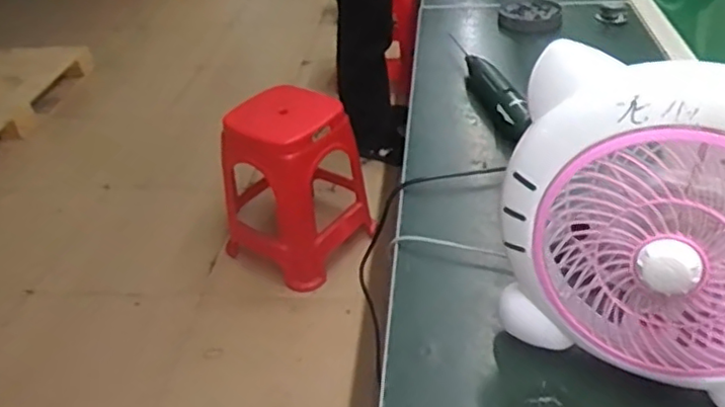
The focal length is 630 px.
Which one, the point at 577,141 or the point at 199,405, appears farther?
the point at 199,405

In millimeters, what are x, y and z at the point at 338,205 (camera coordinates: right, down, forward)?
(-79, 5, 2084)

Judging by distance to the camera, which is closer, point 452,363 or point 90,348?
point 452,363

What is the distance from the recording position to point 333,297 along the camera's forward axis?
66.52 inches

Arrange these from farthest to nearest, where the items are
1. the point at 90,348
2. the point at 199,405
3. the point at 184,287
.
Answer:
1. the point at 184,287
2. the point at 90,348
3. the point at 199,405

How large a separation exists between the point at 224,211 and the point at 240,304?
0.317 meters

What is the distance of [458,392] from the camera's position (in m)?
0.522

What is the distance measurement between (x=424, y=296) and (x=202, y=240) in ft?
4.541

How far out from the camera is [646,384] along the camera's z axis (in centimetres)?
51.2

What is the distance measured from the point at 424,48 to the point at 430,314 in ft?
2.083

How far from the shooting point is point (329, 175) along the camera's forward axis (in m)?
1.885

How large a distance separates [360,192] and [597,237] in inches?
52.89

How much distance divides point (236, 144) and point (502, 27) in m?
0.781

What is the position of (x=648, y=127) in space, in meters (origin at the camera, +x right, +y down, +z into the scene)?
(0.187, -0.050, 0.409)

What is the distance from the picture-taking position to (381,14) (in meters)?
2.039

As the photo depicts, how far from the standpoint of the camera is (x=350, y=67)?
86.33 inches

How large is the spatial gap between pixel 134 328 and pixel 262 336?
0.379 m

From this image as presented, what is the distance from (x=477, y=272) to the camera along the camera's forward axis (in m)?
0.637

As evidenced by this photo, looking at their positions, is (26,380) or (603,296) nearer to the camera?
(603,296)

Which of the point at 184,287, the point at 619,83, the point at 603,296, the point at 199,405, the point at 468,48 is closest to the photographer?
the point at 619,83

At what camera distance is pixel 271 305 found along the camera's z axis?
170.2 cm

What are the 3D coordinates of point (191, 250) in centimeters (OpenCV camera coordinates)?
(-51.2, 14.1, 188.0)

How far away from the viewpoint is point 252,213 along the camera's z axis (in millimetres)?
2004
